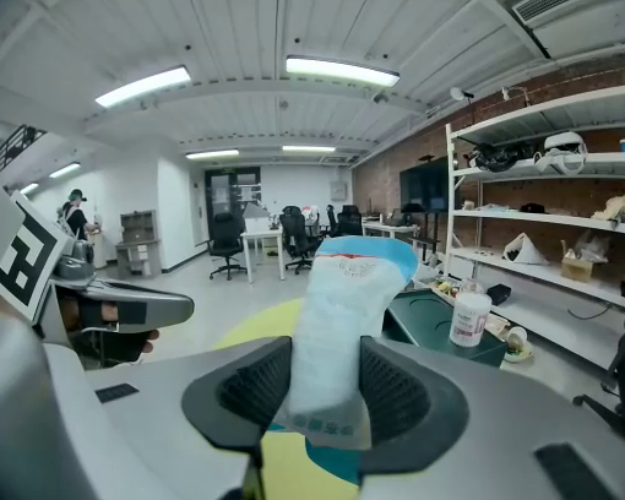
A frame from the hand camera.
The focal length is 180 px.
Query: How far does the surface at (268, 304) lie from the point of view of this shot? Report lengths in meters.
Result: 2.27m.
Query: Locate any box and estimate the distance from the camera (meters).
Result: (434, 320), 0.32m
